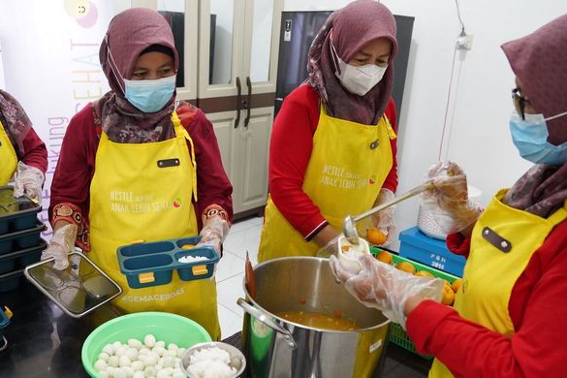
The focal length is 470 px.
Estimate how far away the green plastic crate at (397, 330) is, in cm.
123.3
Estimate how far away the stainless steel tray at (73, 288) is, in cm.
128.8
